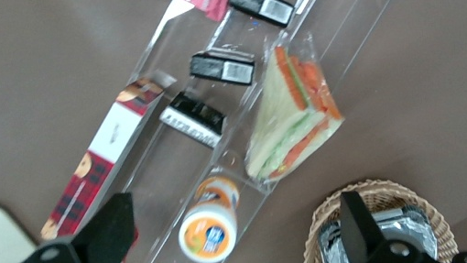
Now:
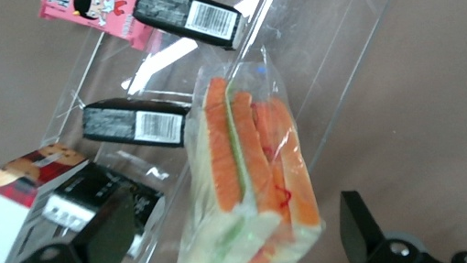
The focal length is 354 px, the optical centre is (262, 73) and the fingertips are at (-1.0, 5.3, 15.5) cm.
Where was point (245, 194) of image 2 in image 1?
[309, 104]
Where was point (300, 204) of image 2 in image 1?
[332, 111]
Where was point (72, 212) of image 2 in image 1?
[179, 119]
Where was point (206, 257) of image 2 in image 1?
[280, 136]
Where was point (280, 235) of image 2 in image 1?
[321, 125]
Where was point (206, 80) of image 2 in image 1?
[270, 46]
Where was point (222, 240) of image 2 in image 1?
[293, 126]
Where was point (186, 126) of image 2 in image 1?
[255, 73]
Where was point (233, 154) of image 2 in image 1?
[298, 88]
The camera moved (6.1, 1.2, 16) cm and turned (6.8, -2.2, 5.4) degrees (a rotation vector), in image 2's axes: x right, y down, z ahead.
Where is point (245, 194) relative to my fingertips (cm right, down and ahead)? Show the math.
Match in image 1: (309, 104)
Lens distortion: small
Corrected for the turn = (309, 104) rotated by (-6.8, 2.2, -5.4) degrees = (329, 142)
Shift in x = 329 - 245 = 84 px
Pixels from centre = 329 - 262 = 67 px
Depth = (focal length · move right - pixels from centre · move ahead) / shift = (354 · 6.1 - 67 · 16) / 84 = (2159.4 - 1072) / 84 = 1087.4 / 84 = 12.9 cm
Right of the camera = (x - centre x) · depth / focal length = (245 - 262) · 12.9 / 354 = -0.6 cm
Down from the camera = (y - centre y) · depth / focal length = (194 - 73) · 12.9 / 354 = 4.4 cm
From the fingertips = (right, down, depth) - fingertips = (-0.6, 4.4, 12.9) - (-1.0, 5.3, 15.5) = (0.4, -0.9, -2.6) cm
Would closing now pinch that exact spot? maybe
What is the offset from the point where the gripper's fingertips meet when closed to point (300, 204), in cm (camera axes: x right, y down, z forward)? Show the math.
Match in image 1: (332, 111)
Lens distortion: small
Corrected for the turn = (332, 111) rotated by (-6.8, 2.2, -5.4) degrees = (353, 147)
Shift in y = 147 - 204 = -57 px
Pixels from centre = 147 - 73 = 74 px
Depth = (focal length · move down - pixels from centre · move ahead) / shift = (354 · 1.2 - 74 · 16) / (-57) = (424.8 - 1184) / (-57) = -759.2 / (-57) = 13.3 cm
Right of the camera = (x - centre x) · depth / focal length = (300 - 262) · 13.3 / 354 = 1.4 cm
Down from the camera = (y - centre y) · depth / focal length = (204 - 73) · 13.3 / 354 = 4.9 cm
From the fingertips = (right, down, depth) - fingertips = (1.4, 4.9, 13.3) - (-1.0, 5.3, 15.5) = (2.4, -0.4, -2.2) cm
Would closing now pinch that exact spot? maybe
